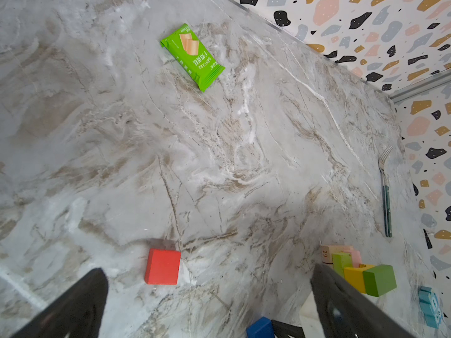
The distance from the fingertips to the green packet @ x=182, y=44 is 11.0 inches.
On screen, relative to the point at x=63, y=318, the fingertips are higher.
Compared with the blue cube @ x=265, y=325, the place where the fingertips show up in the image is higher.
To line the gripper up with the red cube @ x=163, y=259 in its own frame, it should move 1.8 inches to the left and 3.6 inches down.
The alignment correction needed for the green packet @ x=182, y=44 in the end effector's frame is 1.4 inches to the left and 3.6 inches up.
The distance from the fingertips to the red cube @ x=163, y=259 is 5.3 inches.
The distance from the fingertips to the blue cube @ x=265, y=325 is 8.8 inches.
